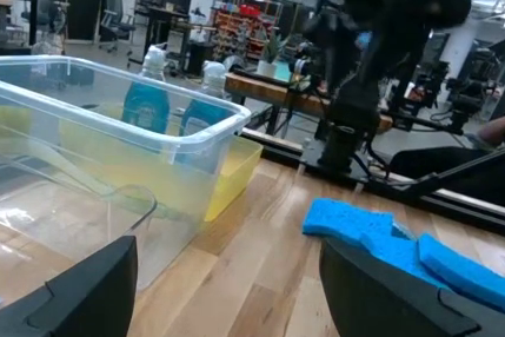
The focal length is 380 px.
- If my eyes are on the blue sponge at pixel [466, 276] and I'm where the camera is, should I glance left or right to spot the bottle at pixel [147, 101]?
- left
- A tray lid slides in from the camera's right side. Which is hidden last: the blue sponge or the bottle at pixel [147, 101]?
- the bottle
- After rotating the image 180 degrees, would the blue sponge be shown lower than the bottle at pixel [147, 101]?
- no
